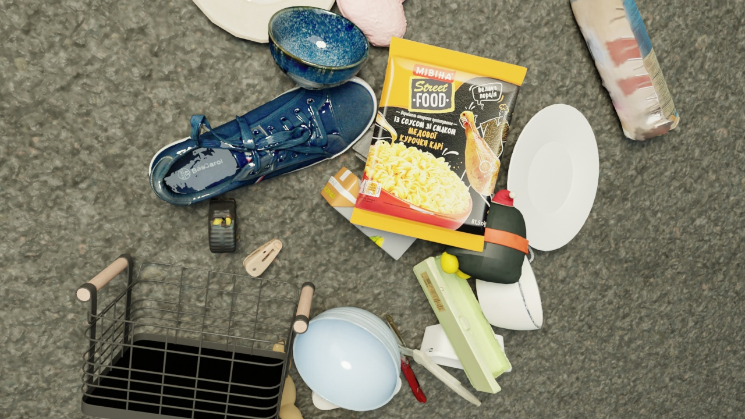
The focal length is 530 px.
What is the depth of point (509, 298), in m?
0.720
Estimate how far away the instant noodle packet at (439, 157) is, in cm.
62.3
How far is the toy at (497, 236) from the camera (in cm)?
68.4
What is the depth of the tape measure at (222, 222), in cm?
66.4
